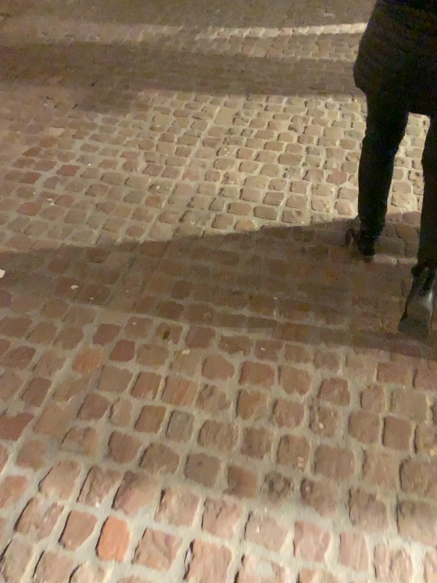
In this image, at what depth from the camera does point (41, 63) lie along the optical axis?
3.32 meters

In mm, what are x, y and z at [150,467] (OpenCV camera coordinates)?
(-180, 485, 1291)

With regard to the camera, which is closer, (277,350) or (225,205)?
(277,350)

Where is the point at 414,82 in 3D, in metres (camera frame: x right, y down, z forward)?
(0.50, -0.51, 1.22)

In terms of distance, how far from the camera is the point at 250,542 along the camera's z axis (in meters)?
1.15

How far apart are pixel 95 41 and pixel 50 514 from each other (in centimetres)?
345

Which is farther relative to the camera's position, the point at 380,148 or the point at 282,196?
the point at 282,196

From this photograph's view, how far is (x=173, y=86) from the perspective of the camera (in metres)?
3.08

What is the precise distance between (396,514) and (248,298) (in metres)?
0.82

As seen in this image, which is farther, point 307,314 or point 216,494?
point 307,314

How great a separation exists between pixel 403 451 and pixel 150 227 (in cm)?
128

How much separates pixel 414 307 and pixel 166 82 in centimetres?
224

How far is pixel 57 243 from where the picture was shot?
1.96 meters

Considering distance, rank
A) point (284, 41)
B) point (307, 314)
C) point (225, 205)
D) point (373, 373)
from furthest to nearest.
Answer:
point (284, 41) → point (225, 205) → point (307, 314) → point (373, 373)

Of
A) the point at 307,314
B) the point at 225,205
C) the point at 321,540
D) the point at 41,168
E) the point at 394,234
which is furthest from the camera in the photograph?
the point at 41,168

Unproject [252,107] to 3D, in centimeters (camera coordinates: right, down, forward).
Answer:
(21, -106, 288)

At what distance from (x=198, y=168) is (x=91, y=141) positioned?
630 mm

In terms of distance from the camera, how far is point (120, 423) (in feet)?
4.54

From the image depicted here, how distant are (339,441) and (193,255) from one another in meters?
0.91

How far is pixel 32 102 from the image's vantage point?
9.50 ft

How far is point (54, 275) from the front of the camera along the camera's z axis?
183 cm

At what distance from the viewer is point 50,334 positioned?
1.62m

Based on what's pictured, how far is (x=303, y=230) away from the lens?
2025 millimetres
